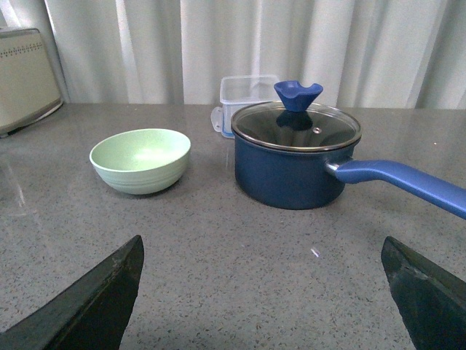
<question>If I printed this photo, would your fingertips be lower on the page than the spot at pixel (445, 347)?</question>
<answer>No.</answer>
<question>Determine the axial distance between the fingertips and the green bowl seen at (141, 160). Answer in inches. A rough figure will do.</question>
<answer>13 in.</answer>
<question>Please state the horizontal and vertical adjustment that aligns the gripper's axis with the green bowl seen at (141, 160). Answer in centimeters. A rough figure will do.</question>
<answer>Left 15 cm, then down 13 cm.</answer>
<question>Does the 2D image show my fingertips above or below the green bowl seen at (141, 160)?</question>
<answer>Below.</answer>
